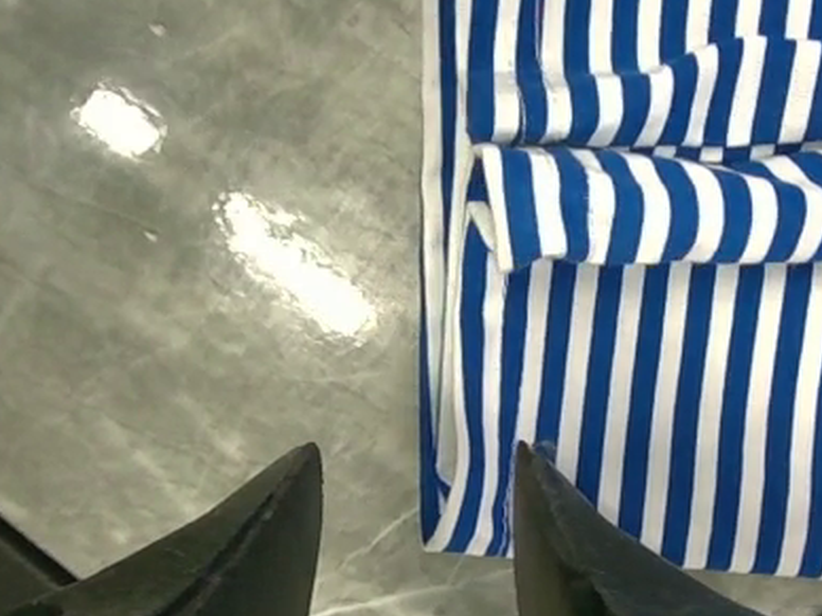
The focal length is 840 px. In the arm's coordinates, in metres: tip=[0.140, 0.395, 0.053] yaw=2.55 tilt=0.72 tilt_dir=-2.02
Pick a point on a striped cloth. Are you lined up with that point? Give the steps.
Striped cloth: at (761, 255)
Where the gripper would land if lowered vertically: (439, 425)
Gap right in the picture ≈ 0.061 m
Gap up in the picture ≈ 0.038 m
Picture right, in the arm's axes = (cos(yaw), sin(yaw)) = (cos(2.55), sin(2.55)) = (-0.830, 0.558)
Picture up, in the arm's axes = (-sin(yaw), cos(yaw)) = (-0.558, -0.830)
Move = gap right * picture right + gap up * picture up = 0.061 * (-0.830, 0.558) + 0.038 * (-0.558, -0.830) = (-0.072, 0.002) m
Target = tip + move = (0.140, 0.395) + (-0.072, 0.002) = (0.068, 0.397) m
Length of the move = sqrt((-0.072)^2 + 0.002^2) = 0.072 m
Lined up (within 0.02 m)? 0.072 >= 0.02, so no
